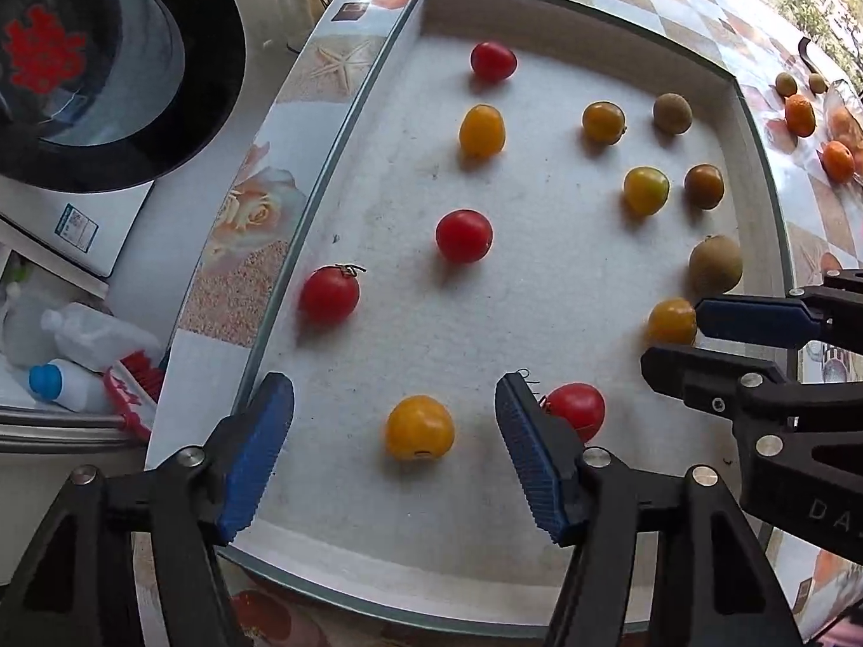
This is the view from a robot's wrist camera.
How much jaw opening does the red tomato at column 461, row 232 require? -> 20 mm
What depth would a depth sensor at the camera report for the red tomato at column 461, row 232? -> 135 mm
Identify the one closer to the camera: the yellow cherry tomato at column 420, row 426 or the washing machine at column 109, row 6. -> the yellow cherry tomato
